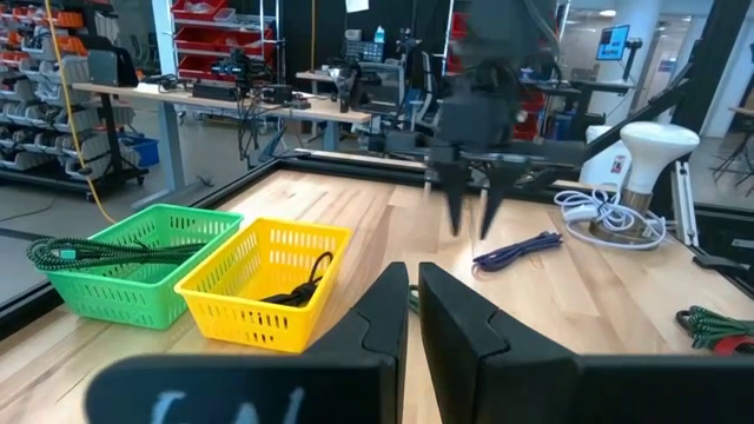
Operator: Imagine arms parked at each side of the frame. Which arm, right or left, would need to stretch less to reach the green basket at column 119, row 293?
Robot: left
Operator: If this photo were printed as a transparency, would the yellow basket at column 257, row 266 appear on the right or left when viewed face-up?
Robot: left
